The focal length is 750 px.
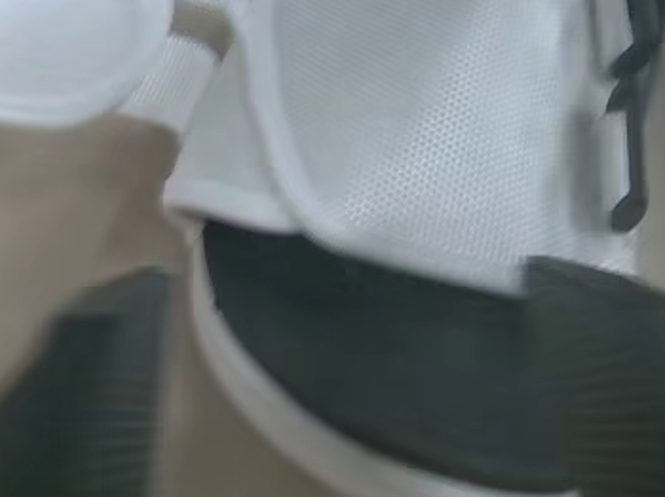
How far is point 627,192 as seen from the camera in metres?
0.160

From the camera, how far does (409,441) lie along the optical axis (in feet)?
0.424

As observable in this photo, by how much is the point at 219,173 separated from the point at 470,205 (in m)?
0.052

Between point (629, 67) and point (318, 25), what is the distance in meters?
0.071

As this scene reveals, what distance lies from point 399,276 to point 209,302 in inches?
1.49

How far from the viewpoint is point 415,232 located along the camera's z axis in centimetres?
14.7

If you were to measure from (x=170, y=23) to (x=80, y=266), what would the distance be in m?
0.063

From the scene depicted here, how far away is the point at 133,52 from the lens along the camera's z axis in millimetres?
175

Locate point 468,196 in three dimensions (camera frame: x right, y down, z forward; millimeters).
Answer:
(27, -10, 150)

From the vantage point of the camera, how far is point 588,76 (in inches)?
6.79

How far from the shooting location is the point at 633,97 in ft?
0.553

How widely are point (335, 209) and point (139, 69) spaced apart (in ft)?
0.206

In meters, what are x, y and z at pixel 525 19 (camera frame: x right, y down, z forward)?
(0.043, -0.051, 0.171)

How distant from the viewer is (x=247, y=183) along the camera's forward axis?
155 millimetres

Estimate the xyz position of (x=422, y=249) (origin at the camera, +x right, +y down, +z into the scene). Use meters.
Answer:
(0.017, 0.000, 0.146)

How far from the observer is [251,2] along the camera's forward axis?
0.186 meters

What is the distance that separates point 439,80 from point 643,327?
3.74 inches

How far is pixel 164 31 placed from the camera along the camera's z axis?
0.178 metres
